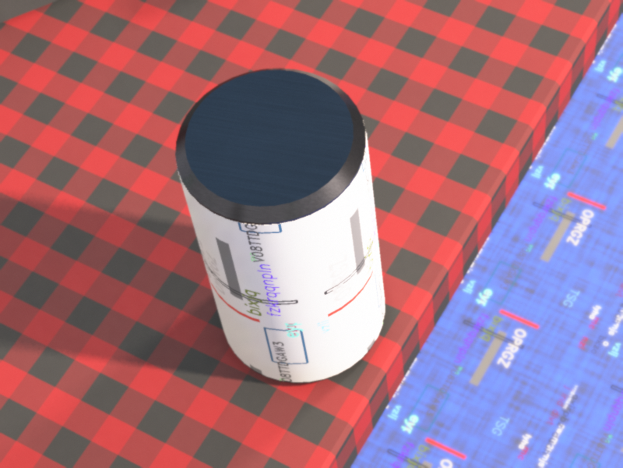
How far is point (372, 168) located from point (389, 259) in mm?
47

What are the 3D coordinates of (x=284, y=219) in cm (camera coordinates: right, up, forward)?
(-0.9, 0.5, 51.2)

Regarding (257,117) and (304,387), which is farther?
(304,387)

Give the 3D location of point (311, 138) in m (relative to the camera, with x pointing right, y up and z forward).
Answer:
(0.000, 0.032, 0.525)

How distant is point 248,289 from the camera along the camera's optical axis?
0.553 m

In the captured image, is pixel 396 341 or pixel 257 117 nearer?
pixel 257 117

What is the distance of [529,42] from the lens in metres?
0.695

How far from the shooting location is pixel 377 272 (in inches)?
23.08

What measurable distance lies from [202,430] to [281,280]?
0.303 feet

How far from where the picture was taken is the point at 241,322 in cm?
57.9

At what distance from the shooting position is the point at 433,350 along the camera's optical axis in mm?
1504

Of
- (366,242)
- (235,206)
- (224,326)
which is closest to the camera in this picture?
(235,206)

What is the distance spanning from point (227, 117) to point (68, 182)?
16.4cm

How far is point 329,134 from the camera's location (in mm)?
525

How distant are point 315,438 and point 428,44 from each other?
201 mm

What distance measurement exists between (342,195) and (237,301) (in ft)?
0.236

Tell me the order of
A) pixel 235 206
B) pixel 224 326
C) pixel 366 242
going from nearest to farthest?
1. pixel 235 206
2. pixel 366 242
3. pixel 224 326

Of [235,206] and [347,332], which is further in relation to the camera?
[347,332]

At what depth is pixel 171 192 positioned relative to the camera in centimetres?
66.9

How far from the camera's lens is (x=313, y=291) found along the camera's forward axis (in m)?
0.552

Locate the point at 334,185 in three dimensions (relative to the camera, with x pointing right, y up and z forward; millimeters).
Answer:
(8, 16, 515)

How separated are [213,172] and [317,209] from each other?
0.124 ft

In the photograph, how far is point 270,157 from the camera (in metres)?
0.522
